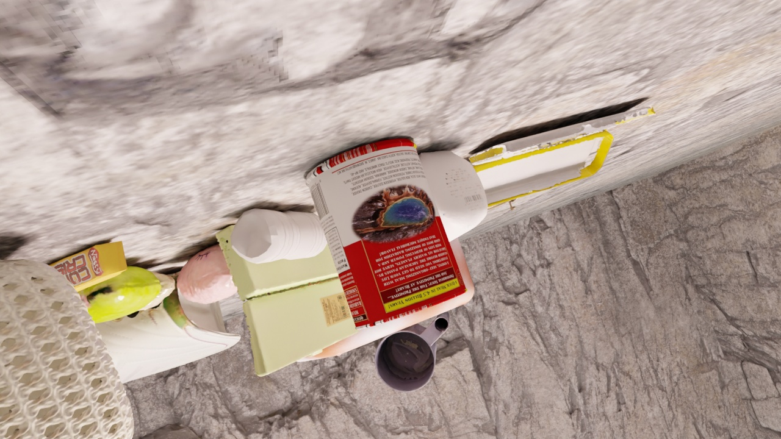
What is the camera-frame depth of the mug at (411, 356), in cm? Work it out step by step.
Edges: (447, 312), (388, 385)
Real size across the view: about 13.6 cm
Size in the image = sqrt((447 - 388)^2 + (385 - 312)^2) = 94 px
Focal length: about 560 px
Distance = focal length * real size / size in the image = 560 * 13.6 / 94 = 81.0 cm
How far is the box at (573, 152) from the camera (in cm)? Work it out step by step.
Edges: (475, 170), (655, 112)
Real size across the view: about 19.9 cm
Size in the image = sqrt((655 - 475)^2 + (170 - 112)^2) = 189 px
Distance = focal length * real size / size in the image = 560 * 19.9 / 189 = 59.0 cm
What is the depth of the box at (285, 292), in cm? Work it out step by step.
Edges: (231, 226), (274, 372)
Real size across the view: about 15.3 cm
Size in the image = sqrt((274 - 231)^2 + (372 - 226)^2) = 152 px
Distance = focal length * real size / size in the image = 560 * 15.3 / 152 = 56.4 cm
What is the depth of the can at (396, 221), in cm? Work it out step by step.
Edges: (354, 147), (413, 312)
Real size across the view: about 12.9 cm
Size in the image = sqrt((413 - 354)^2 + (312 - 147)^2) = 175 px
Distance = focal length * real size / size in the image = 560 * 12.9 / 175 = 41.3 cm
